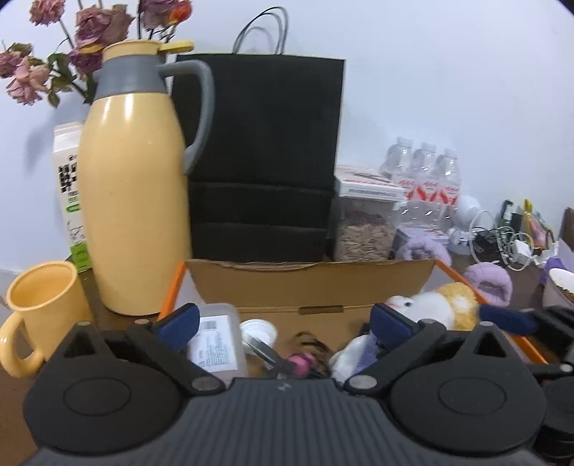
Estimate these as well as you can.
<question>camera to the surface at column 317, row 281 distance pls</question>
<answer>It's about 0.313 metres away.</answer>
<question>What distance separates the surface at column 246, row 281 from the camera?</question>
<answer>0.299 metres, roughly.</answer>
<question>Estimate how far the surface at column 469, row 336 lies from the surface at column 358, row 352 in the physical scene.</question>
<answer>Roughly 0.171 metres.</answer>
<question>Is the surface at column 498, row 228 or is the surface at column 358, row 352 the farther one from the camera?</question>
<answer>My answer is the surface at column 498, row 228.</answer>
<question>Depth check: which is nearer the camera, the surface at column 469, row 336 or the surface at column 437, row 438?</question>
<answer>That would be the surface at column 437, row 438.</answer>
